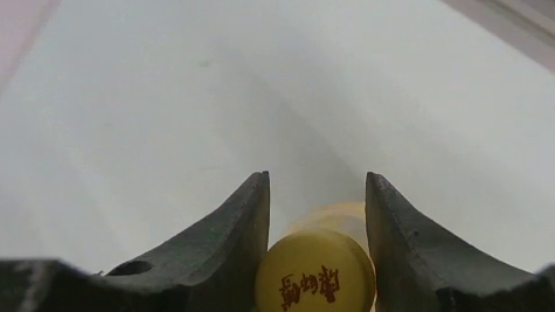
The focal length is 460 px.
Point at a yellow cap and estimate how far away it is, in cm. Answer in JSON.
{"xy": [314, 286], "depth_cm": 10.0}
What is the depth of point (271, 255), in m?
0.10
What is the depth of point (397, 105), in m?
0.37
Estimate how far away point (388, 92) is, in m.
0.37
